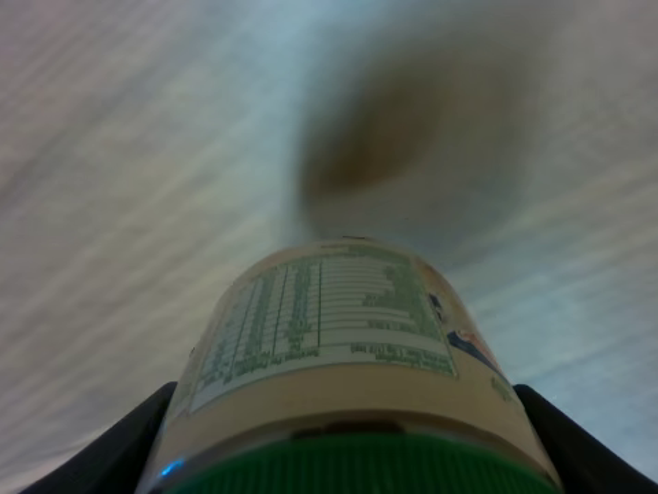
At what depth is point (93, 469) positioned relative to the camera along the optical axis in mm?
63

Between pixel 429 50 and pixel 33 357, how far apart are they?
0.731ft

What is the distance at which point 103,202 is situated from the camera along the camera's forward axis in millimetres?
182

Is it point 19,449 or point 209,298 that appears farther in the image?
point 19,449

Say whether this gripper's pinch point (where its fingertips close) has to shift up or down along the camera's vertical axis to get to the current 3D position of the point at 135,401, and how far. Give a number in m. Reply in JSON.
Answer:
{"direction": "down", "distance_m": 0.041}

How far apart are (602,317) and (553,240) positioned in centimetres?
4.2

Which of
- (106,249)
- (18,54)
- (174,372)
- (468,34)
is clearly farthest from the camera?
(174,372)

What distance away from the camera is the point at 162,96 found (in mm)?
163

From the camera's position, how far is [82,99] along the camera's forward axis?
0.167 metres

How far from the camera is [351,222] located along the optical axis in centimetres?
17.2

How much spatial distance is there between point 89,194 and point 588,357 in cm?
21.7

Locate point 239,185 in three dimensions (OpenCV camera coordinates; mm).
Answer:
(-34, -23, 172)

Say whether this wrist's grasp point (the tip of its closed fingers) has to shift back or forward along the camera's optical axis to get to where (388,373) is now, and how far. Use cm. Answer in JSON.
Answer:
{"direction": "back", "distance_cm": 2.7}

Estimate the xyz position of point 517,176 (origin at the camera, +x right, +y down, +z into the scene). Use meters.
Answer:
(0.069, -0.026, 0.157)

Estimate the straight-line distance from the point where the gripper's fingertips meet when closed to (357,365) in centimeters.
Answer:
3.1

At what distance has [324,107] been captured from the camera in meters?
0.157

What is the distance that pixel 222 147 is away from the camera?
0.549 feet

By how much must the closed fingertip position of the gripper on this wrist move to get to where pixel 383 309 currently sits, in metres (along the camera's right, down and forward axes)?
(0.003, -0.023, -0.014)

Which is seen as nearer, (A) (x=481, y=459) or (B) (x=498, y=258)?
(A) (x=481, y=459)

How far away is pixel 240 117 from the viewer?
16.2 cm

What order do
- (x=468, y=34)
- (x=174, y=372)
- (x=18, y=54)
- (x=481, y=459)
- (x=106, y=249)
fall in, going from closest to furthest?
(x=481, y=459) → (x=468, y=34) → (x=18, y=54) → (x=106, y=249) → (x=174, y=372)

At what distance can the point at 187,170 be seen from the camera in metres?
0.173

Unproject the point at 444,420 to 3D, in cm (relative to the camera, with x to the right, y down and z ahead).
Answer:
(1.7, 2.5, 6.2)

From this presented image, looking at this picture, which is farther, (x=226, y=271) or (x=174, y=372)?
(x=174, y=372)

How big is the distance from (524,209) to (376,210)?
5.6 cm

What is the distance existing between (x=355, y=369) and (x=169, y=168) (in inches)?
5.23

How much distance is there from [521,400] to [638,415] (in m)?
0.159
